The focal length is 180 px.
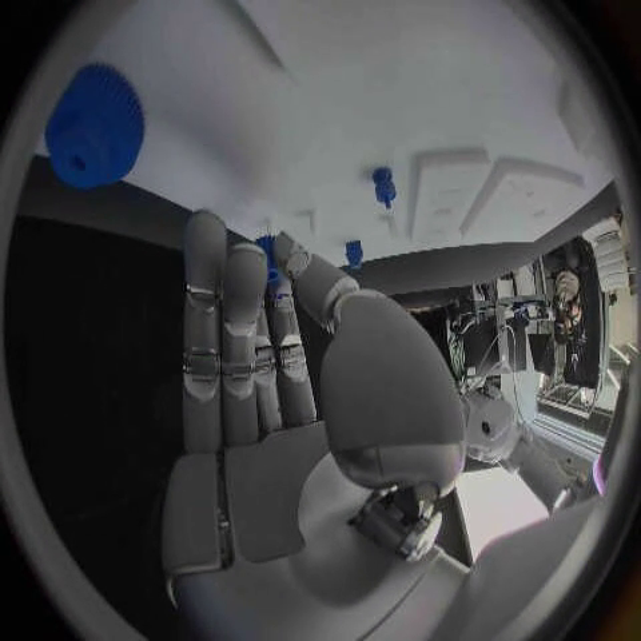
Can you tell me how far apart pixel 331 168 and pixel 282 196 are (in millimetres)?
42

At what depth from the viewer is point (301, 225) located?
6.42 inches

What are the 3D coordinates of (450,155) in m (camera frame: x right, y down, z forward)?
(0.084, -0.082, 0.076)

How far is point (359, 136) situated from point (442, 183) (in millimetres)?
68

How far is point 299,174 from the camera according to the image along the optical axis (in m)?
0.103

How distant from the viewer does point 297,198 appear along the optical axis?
0.126 metres

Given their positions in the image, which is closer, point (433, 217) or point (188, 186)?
point (188, 186)

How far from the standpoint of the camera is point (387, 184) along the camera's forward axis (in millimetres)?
98

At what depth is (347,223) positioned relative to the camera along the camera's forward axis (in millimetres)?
166

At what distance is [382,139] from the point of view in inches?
3.01

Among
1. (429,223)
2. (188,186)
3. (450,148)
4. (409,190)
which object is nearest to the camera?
(450,148)

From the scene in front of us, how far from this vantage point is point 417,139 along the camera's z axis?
72mm

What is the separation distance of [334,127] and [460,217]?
14.5 centimetres

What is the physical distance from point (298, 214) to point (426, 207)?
0.111 metres

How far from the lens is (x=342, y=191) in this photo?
0.398ft

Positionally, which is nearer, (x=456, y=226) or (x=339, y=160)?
(x=339, y=160)

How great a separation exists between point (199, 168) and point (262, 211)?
60 millimetres

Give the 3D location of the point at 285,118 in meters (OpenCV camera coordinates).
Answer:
(-0.015, -0.077, 0.065)

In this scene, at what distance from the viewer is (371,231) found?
7.07 inches

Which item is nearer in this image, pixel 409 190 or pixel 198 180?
pixel 198 180

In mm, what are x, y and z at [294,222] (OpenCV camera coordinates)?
(-20, -73, 158)

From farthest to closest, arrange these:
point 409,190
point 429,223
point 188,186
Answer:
point 429,223
point 409,190
point 188,186

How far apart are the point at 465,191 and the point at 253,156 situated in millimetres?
153
